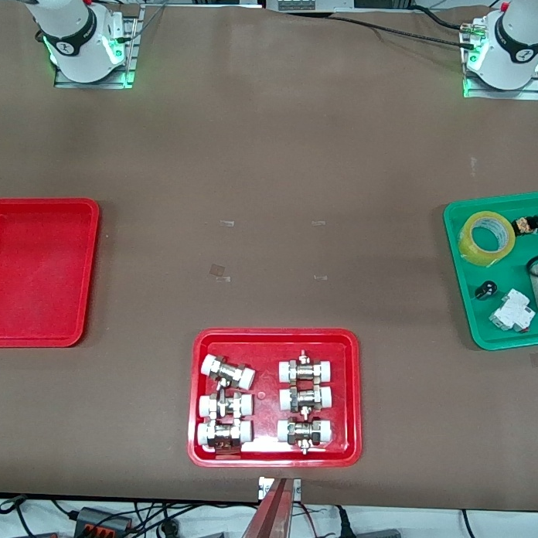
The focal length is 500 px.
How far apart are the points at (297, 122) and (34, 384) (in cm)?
82.3
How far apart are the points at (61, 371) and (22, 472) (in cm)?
19.9
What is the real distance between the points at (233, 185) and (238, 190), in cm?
1.8
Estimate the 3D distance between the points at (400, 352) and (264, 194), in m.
0.466
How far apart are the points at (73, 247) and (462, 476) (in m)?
0.943
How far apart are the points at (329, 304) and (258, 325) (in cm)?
15.9
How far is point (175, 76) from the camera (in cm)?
127.7
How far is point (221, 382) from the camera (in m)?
0.997
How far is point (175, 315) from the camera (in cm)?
107.8
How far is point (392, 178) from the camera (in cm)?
118.4
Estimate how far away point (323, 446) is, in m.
0.990
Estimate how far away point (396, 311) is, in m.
1.077
